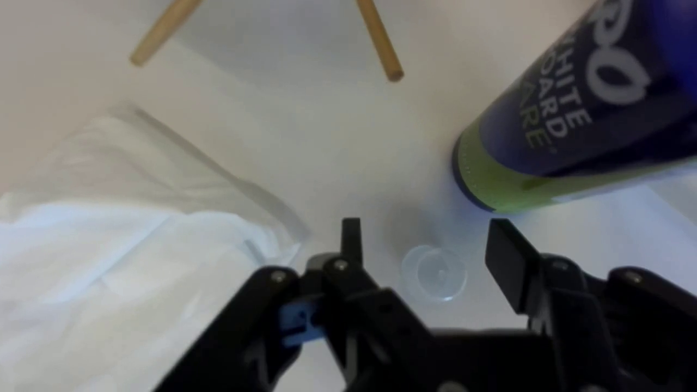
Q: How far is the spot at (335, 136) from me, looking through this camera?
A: 20.7 centimetres
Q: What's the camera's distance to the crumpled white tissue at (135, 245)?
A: 17.9 centimetres
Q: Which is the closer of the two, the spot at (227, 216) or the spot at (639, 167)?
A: The spot at (639, 167)
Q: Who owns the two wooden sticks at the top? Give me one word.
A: Unknown
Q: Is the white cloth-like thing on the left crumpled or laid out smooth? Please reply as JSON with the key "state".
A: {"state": "crumpled"}
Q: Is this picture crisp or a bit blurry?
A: A bit blurry
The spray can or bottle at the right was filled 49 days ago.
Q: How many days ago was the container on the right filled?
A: It was filled 49 days ago.
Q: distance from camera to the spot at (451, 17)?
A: 21.8 centimetres
